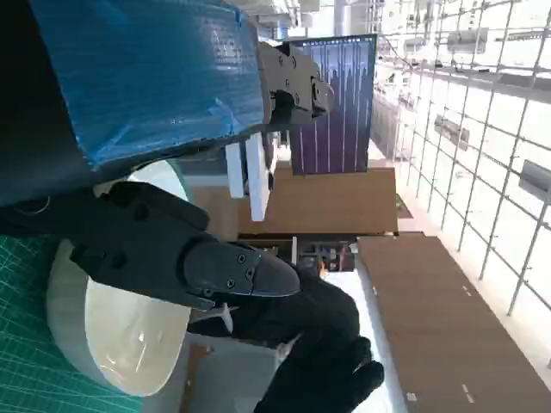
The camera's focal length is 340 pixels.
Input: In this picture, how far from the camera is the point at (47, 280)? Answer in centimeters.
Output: 27.2 centimeters from the camera.
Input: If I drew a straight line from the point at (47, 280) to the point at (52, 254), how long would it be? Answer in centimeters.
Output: Looks like 2.1 centimeters.
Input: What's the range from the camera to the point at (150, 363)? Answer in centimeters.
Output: Roughly 39.4 centimeters from the viewpoint.
